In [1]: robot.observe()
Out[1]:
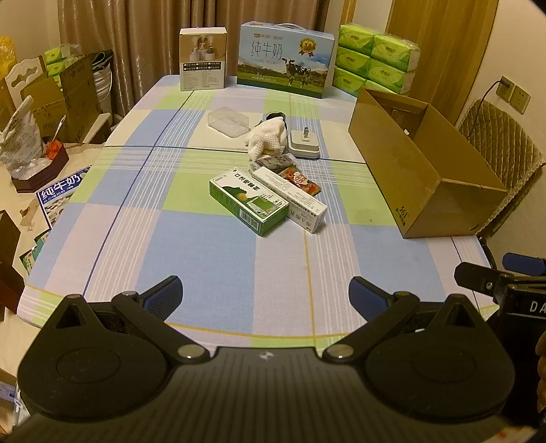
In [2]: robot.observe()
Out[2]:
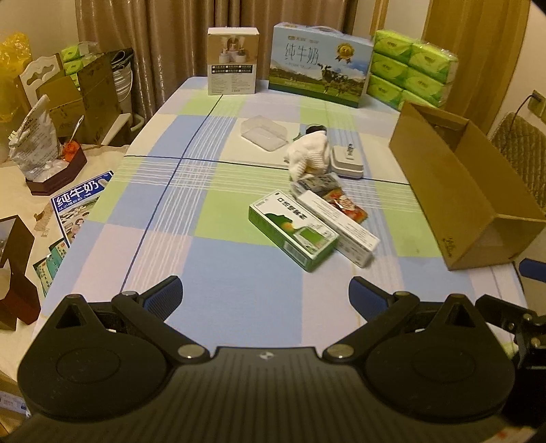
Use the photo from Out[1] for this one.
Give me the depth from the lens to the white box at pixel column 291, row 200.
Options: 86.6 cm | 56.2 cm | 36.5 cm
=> 36.5 cm
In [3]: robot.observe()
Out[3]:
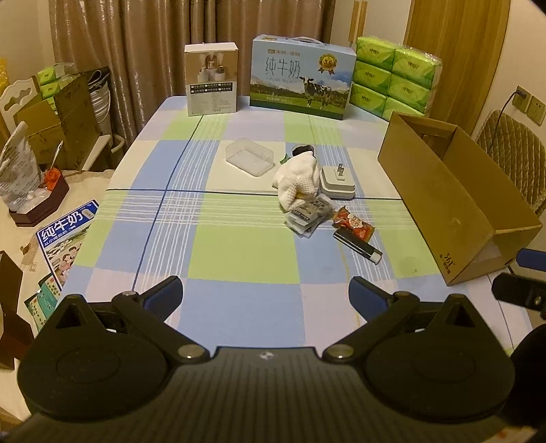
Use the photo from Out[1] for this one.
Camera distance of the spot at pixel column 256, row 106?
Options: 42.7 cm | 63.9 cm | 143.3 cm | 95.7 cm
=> 63.9 cm
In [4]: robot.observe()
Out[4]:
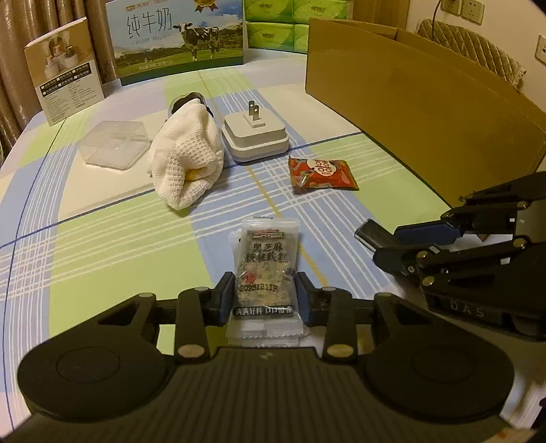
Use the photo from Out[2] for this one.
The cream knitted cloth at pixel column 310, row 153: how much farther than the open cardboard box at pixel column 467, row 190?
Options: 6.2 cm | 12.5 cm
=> 12.5 cm
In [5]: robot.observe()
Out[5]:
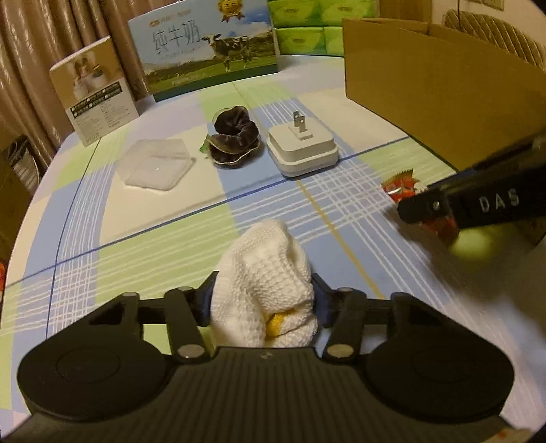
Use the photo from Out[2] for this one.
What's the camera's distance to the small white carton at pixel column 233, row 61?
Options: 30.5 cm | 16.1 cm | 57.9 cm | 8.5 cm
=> 57.9 cm
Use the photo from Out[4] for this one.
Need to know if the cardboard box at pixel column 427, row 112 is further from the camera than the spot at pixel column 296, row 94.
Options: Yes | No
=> No
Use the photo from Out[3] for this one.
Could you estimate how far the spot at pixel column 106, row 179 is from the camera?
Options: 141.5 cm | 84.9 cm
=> 84.9 cm
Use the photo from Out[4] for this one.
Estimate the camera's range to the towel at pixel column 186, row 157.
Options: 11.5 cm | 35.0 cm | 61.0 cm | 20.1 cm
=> 20.1 cm
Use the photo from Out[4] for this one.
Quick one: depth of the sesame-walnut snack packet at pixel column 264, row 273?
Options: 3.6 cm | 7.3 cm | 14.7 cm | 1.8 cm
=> 14.7 cm
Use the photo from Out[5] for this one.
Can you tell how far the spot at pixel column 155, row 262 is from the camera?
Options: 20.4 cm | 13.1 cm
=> 20.4 cm
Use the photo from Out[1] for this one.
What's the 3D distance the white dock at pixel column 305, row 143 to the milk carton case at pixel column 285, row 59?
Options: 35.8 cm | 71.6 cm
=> 35.8 cm
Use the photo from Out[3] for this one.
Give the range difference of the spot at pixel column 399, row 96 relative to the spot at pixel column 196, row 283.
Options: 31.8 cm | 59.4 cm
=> 31.8 cm
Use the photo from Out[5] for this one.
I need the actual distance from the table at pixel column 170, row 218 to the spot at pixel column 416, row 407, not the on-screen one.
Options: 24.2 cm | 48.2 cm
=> 24.2 cm
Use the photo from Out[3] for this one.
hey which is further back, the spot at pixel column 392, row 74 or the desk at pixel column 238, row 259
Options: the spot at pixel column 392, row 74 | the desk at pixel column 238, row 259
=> the spot at pixel column 392, row 74
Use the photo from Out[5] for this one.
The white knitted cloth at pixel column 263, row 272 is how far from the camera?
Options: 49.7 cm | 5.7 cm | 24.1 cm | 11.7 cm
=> 11.7 cm
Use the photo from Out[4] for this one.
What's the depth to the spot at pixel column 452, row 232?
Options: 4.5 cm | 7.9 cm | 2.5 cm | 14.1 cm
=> 14.1 cm
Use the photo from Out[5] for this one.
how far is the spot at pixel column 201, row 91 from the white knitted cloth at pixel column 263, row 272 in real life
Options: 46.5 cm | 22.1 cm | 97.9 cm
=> 46.5 cm
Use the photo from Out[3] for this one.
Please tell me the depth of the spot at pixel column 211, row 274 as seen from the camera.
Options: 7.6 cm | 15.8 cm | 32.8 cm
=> 32.8 cm
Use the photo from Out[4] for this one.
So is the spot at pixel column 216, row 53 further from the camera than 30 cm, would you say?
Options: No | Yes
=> Yes
